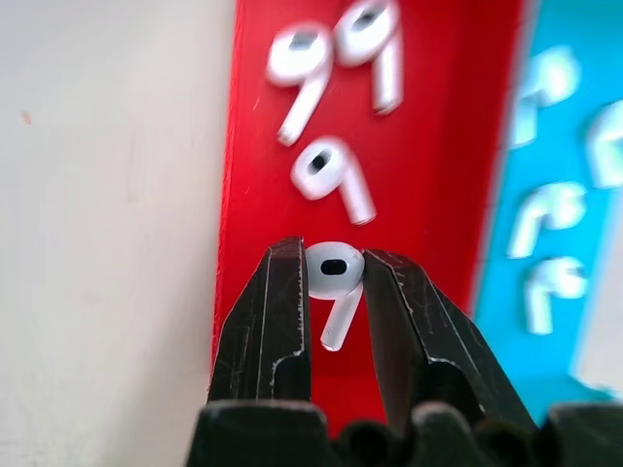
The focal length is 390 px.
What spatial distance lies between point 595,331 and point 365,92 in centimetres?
14.1

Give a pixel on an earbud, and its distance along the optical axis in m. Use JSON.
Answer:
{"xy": [333, 276], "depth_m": 0.104}

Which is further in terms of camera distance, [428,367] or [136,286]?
[136,286]

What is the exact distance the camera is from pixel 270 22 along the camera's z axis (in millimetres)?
117

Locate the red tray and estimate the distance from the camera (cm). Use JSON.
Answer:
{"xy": [263, 146], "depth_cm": 12.3}

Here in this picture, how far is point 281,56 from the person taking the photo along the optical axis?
0.111 m

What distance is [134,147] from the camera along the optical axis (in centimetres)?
11.9

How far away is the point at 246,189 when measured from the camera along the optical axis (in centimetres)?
12.4

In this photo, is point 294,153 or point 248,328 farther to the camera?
point 294,153

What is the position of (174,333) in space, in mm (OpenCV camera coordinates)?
(-45, 35, 131)

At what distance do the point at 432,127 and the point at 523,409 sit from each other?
9.8 cm

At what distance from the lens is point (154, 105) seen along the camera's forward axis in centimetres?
11.8

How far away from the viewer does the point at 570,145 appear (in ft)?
0.468

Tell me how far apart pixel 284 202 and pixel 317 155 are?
0.020 m

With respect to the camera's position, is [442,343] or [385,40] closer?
[442,343]

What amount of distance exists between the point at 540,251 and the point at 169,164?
13.9 cm

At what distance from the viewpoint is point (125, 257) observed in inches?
4.90

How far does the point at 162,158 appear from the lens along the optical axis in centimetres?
12.1

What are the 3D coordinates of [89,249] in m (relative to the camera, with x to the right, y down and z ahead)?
(-0.069, 0.006, 0.122)
